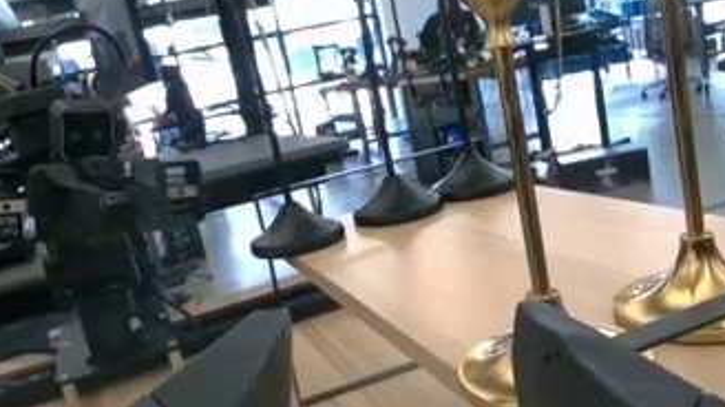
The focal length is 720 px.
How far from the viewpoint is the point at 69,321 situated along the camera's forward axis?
2.730ft

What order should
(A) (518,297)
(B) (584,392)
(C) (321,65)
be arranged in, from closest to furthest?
(B) (584,392) < (A) (518,297) < (C) (321,65)

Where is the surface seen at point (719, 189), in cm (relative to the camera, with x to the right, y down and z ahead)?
(184.2, -7.4, 373.1)

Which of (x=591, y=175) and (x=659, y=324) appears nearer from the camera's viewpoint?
(x=659, y=324)

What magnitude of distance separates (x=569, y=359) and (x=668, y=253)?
0.297 m

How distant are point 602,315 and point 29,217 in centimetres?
44.7

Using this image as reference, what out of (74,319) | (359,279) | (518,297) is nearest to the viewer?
(518,297)

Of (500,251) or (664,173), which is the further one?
(664,173)

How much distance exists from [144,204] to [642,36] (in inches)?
208.36

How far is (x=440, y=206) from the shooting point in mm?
532

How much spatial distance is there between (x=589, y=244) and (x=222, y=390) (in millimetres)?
349

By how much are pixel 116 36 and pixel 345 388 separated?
2.214 ft

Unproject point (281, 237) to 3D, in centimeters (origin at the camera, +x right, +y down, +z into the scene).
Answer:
(-5.7, 2.4, 50.1)

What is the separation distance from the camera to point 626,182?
4271 mm

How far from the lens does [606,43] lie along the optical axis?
4.893 meters

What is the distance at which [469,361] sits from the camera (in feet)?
0.877

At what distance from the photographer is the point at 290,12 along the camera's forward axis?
505.7cm

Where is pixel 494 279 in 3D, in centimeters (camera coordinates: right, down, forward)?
(6.7, 3.9, 36.6)

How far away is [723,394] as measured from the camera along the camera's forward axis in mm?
224

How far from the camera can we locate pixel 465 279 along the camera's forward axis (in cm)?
37.5

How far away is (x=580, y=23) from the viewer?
4.748 m

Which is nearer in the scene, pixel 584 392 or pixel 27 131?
pixel 584 392

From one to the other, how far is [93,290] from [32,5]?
509.2cm
